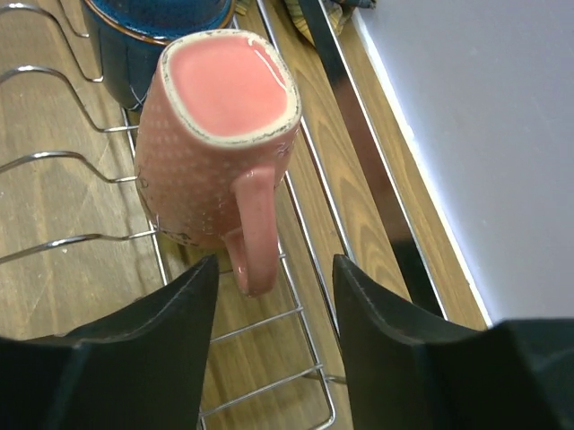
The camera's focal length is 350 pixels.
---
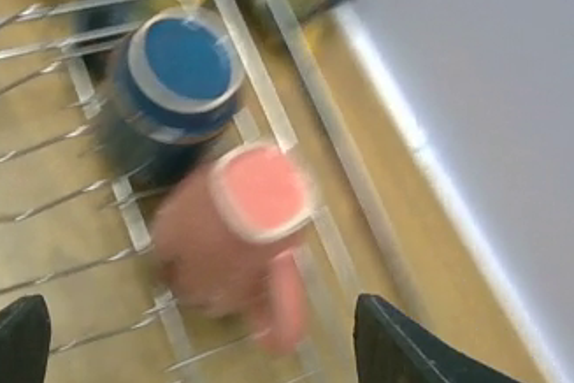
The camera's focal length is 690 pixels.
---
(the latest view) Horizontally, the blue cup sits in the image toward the left.
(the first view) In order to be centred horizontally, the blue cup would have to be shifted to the right.
